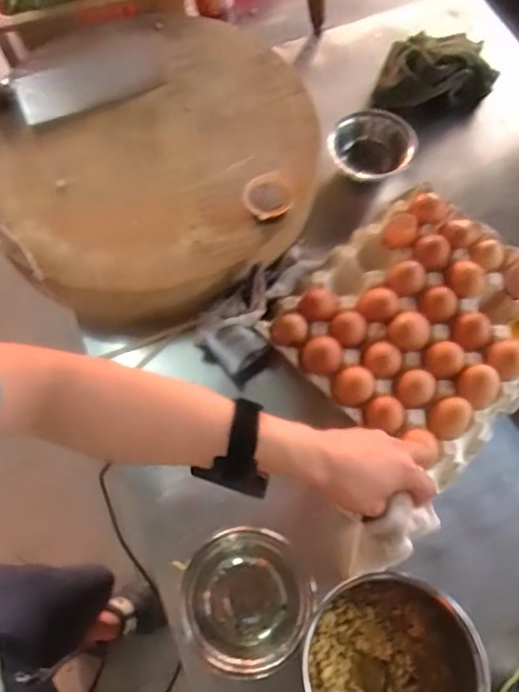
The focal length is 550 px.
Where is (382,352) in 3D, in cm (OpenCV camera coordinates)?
(14.0, 0.8, 63.2)

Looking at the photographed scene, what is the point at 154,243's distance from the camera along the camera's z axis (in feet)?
2.213

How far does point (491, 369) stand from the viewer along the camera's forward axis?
2.003 feet

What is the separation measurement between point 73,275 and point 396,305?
0.393 m

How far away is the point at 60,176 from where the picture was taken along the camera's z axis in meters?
0.739

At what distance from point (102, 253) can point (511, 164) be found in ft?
2.035

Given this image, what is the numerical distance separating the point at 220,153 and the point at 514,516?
587 mm

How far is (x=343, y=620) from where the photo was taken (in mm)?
515

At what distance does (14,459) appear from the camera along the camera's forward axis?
127.2 cm

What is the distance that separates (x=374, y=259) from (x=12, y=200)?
47.2 cm

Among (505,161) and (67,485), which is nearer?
(505,161)

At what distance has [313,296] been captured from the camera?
66.2 centimetres

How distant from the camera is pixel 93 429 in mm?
426

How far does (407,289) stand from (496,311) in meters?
0.121

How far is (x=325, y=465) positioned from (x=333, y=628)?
18.5 centimetres

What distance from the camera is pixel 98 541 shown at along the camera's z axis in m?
1.353

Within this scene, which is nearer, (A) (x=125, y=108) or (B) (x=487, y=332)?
(B) (x=487, y=332)

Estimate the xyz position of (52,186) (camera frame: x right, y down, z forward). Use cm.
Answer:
(-27.1, -20.8, 72.2)

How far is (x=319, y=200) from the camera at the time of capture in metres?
0.803

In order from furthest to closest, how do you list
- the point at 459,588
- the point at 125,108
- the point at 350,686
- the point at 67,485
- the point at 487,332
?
the point at 67,485 → the point at 125,108 → the point at 487,332 → the point at 459,588 → the point at 350,686

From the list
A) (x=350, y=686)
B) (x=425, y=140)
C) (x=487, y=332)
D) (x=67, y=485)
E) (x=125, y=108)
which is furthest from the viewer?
(x=67, y=485)

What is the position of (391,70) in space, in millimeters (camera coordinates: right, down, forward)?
(206, -430, 893)

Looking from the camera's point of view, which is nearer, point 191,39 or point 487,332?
point 487,332
